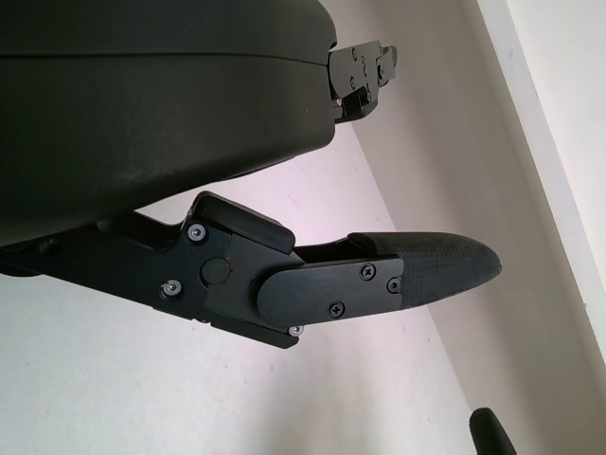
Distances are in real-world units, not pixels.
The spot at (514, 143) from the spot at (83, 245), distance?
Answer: 521mm
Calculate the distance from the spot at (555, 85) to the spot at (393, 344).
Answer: I'd say 363mm.
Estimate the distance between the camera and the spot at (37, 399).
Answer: Looks like 132mm.
